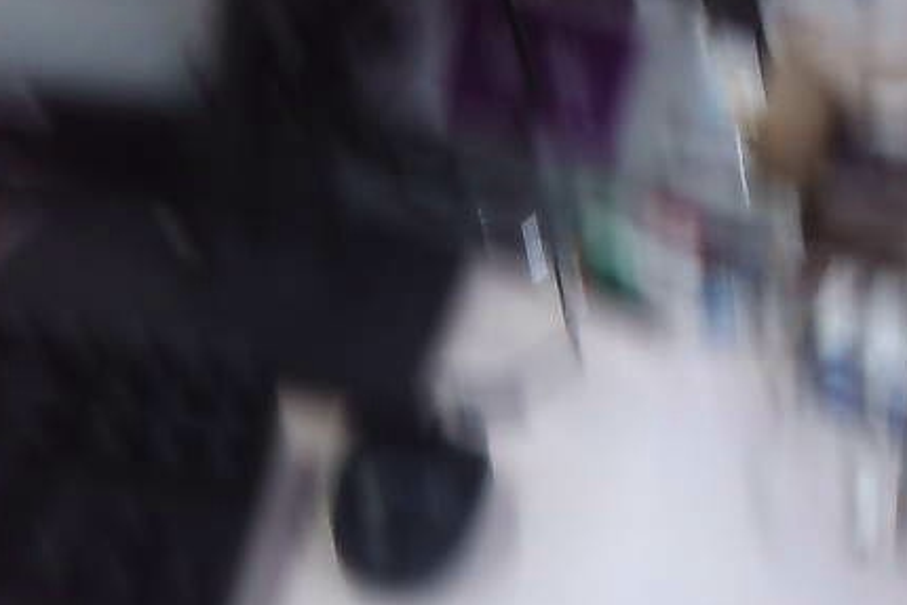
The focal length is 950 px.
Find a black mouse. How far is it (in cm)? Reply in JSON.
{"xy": [408, 511], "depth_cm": 35.5}
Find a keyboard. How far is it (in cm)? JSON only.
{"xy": [9, 481], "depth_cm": 31.5}
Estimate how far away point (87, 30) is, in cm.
57.9
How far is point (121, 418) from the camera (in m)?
0.347
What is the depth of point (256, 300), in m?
0.497
